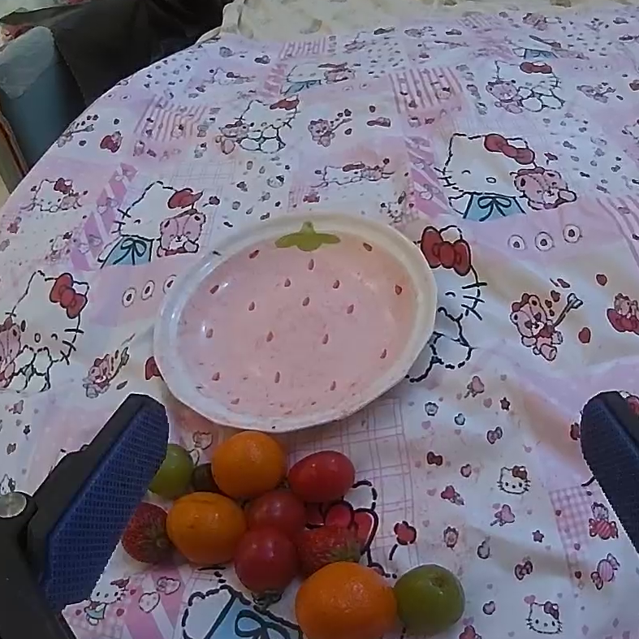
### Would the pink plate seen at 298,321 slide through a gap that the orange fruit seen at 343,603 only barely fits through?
no

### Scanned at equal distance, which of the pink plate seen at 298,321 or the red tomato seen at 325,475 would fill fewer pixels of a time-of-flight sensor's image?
the red tomato

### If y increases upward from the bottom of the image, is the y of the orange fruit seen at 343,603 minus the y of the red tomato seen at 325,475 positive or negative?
negative

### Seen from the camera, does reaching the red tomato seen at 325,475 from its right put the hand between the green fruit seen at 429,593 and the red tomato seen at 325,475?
yes

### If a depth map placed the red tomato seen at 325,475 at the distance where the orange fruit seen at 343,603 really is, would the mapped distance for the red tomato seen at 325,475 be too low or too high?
too low

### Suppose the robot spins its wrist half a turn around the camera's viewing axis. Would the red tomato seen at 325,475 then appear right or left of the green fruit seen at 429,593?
right

